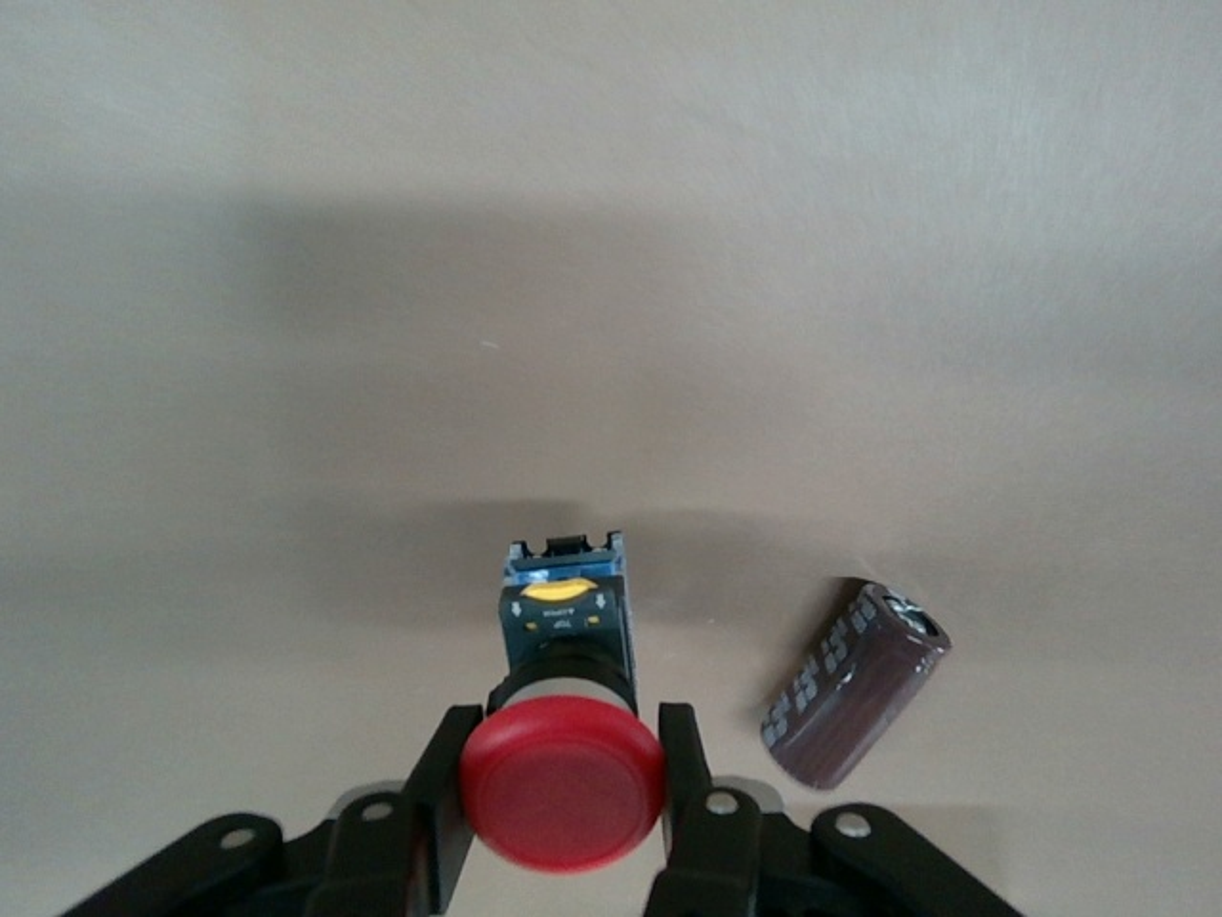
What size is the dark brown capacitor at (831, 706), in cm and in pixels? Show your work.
True size ≈ 6.5 cm
Edges: (782, 767), (915, 605)
Apparent size = √((915 − 782)² + (767 − 605)²) = 210 px
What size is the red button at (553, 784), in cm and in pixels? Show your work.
True size ≈ 3.7 cm
Edges: (461, 784), (663, 784)
Apparent size = 663 − 461 = 202 px
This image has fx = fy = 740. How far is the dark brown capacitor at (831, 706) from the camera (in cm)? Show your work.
Distance from the camera = focal length × true size / apparent size = 740 × 6.5 / 210 = 22.9 cm
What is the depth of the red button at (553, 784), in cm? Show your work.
Distance from the camera = focal length × true size / apparent size = 740 × 3.7 / 202 = 13.6 cm
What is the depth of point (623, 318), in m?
0.21
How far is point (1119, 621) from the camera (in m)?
0.24
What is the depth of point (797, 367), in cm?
21.0
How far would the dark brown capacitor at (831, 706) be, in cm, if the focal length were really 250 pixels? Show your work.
Distance from the camera = focal length × true size / apparent size = 250 × 6.5 / 210 = 7.7 cm
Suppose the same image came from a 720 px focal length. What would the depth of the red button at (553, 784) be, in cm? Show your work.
Distance from the camera = focal length × true size / apparent size = 720 × 3.7 / 202 = 13.2 cm
